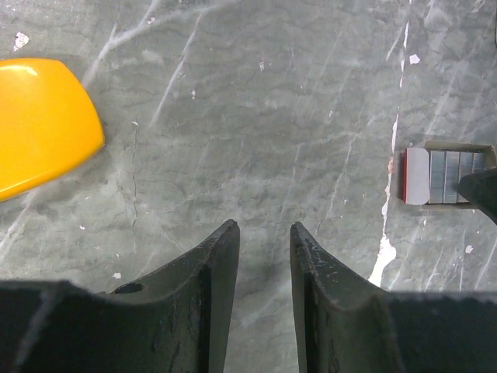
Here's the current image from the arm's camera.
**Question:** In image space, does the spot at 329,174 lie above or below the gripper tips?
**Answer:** Above

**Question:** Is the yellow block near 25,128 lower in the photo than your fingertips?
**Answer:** No

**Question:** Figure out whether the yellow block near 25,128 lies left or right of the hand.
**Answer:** Left

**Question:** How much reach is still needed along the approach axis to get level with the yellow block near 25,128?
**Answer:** Approx. 0.7 cm

